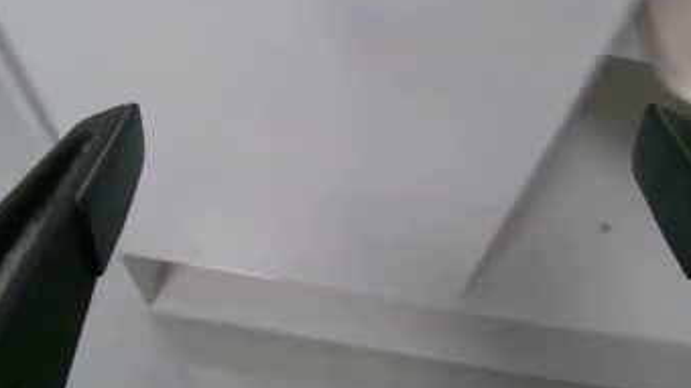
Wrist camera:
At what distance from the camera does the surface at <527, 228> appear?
Approx. 565 millimetres.
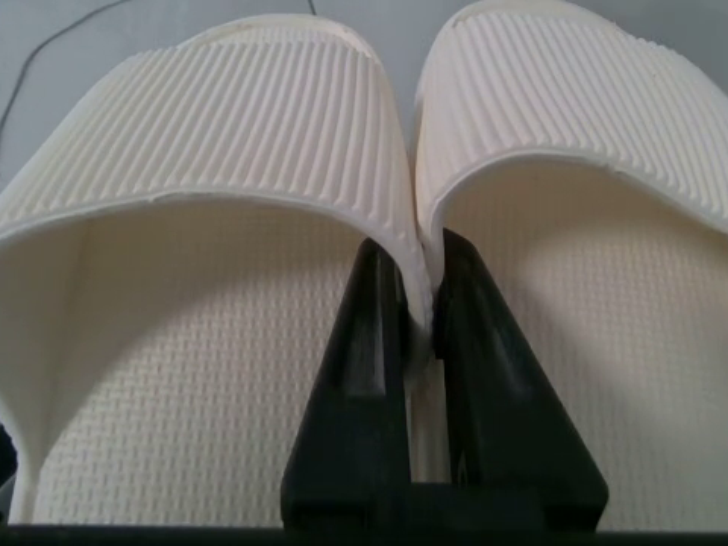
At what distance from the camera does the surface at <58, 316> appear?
Approx. 157 millimetres.
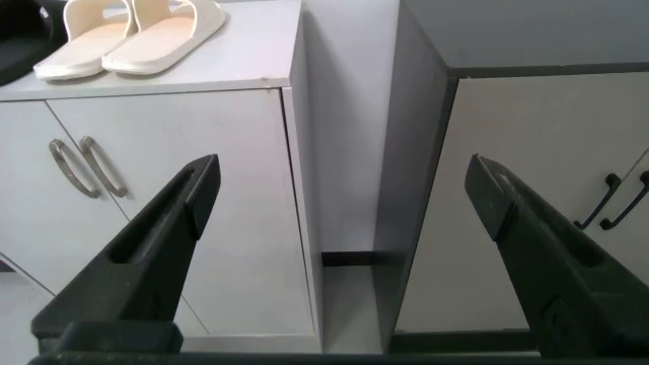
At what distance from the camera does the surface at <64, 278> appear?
Approx. 657 millimetres.
